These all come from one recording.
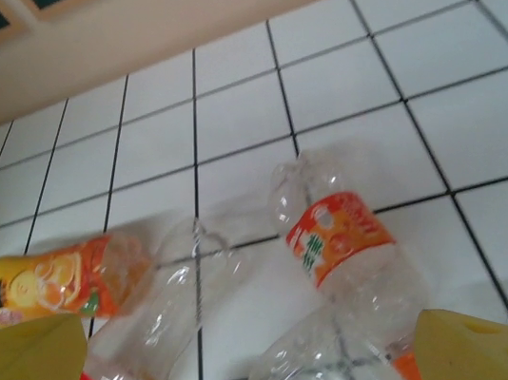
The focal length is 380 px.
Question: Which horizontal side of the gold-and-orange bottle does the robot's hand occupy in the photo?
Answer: right

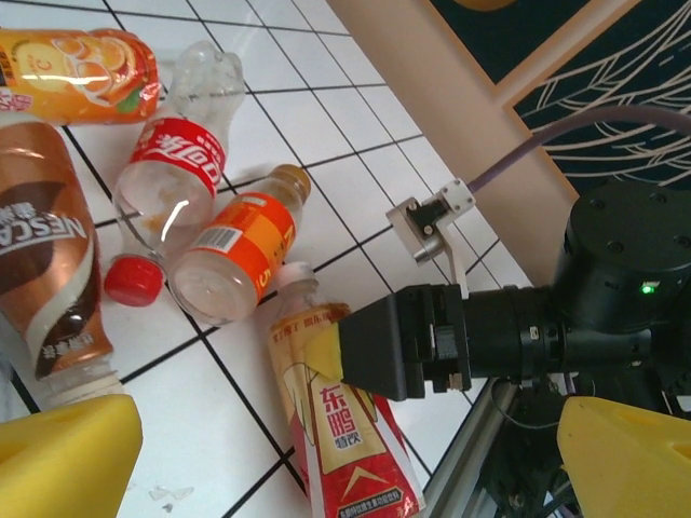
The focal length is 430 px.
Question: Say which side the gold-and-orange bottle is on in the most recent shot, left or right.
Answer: left

